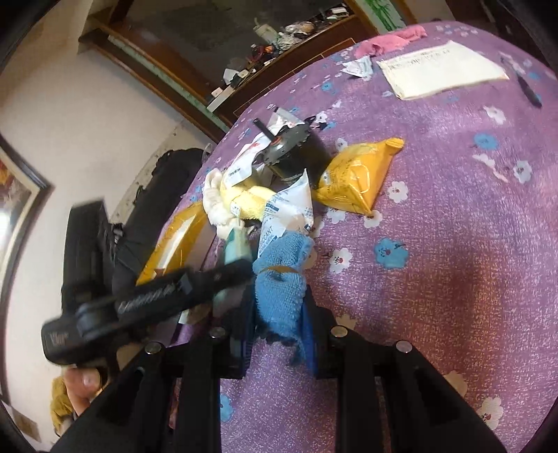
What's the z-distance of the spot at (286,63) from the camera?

Approx. 0.936 metres.

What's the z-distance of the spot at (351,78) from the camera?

Approx. 0.312 metres.

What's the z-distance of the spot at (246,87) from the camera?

Approx. 1.153 metres.

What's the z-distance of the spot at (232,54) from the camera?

Approx. 1.091 metres.

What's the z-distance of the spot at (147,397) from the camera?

Approx. 0.042 metres.

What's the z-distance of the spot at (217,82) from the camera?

Approx. 1.319 metres.

